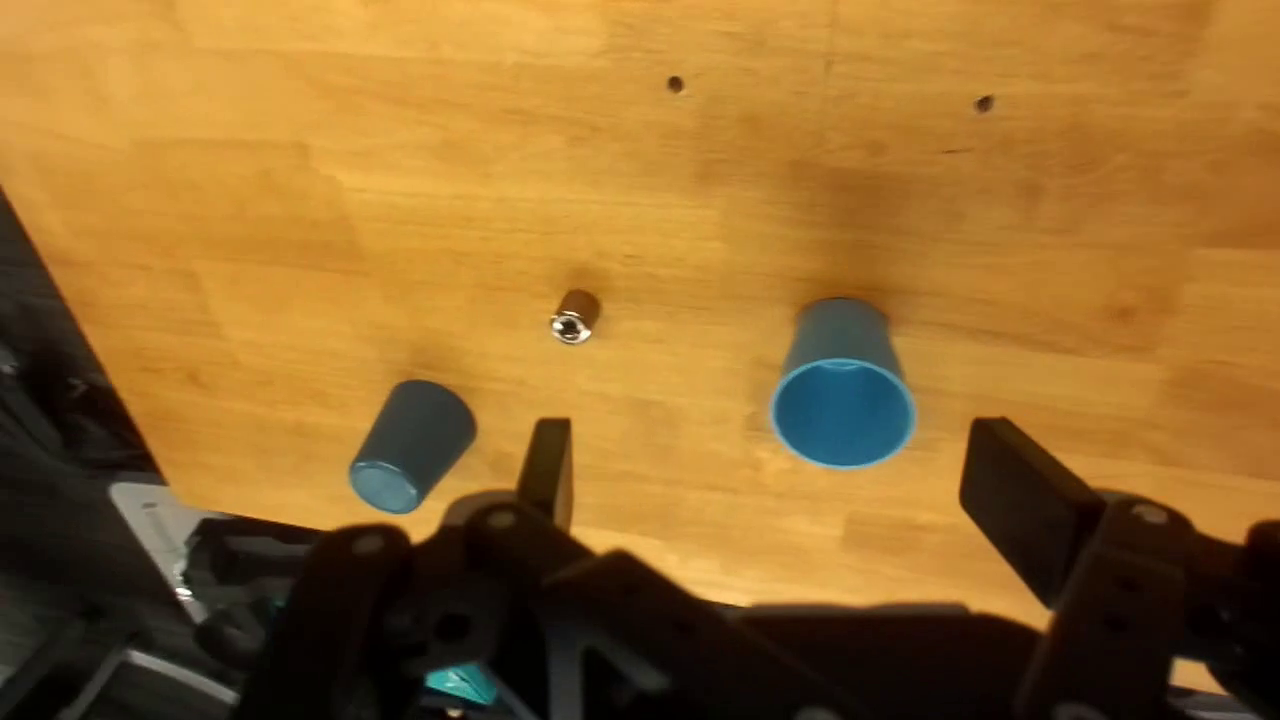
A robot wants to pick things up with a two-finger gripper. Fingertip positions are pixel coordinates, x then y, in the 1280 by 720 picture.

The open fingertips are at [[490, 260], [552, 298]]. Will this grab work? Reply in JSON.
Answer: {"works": false, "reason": "misses"}

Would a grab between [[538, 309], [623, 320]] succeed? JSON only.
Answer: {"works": true}

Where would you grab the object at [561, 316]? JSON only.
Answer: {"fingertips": [[548, 293], [610, 330]]}

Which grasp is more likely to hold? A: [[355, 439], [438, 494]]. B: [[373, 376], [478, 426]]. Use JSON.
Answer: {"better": "A", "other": "misses"}

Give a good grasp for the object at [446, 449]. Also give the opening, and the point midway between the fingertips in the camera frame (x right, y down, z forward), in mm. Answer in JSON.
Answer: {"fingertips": [[361, 421], [454, 482]], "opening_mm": 87, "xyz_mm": [-187, 71, 587]}

